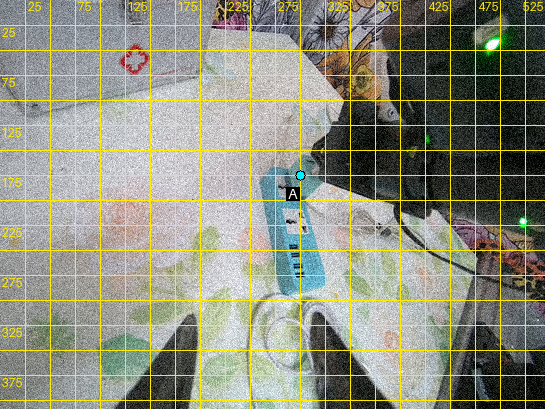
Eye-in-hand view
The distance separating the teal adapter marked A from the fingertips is 22.4 cm.
